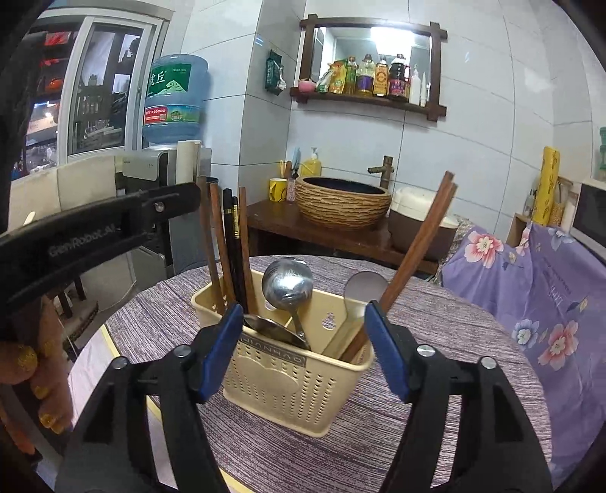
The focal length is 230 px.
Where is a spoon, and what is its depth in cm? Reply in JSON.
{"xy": [287, 284], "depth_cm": 19.7}
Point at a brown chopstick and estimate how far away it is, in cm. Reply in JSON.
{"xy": [447, 190], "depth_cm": 12.7}
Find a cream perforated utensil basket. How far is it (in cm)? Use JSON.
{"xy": [289, 385], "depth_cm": 15.9}
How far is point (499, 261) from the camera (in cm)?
53.3
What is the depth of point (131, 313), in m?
0.31
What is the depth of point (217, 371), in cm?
7.6
